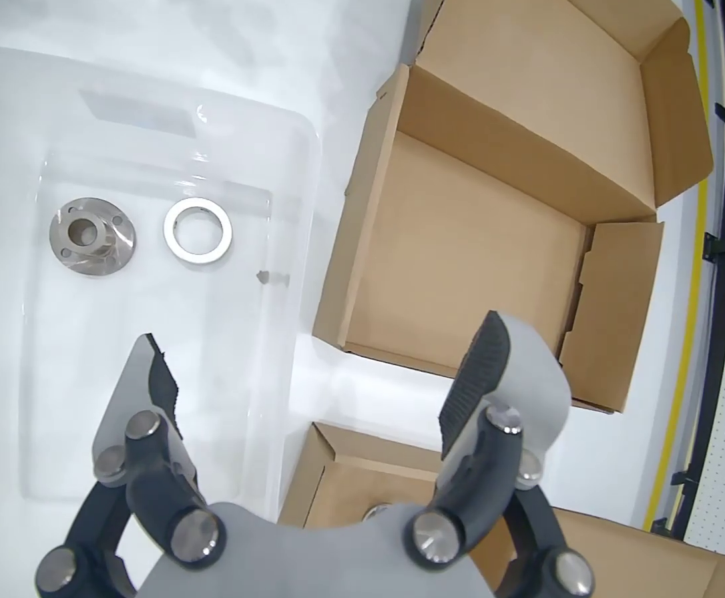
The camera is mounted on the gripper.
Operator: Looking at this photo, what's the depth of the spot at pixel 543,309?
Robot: Roughly 36.9 centimetres.
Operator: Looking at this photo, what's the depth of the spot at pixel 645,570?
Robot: Roughly 27.1 centimetres.
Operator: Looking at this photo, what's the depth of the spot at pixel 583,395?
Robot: Roughly 34.3 centimetres.
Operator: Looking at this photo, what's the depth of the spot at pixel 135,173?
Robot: Roughly 22.4 centimetres.
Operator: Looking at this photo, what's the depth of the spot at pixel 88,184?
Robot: Roughly 21.2 centimetres.
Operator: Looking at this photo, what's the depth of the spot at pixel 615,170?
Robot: Roughly 32.3 centimetres.
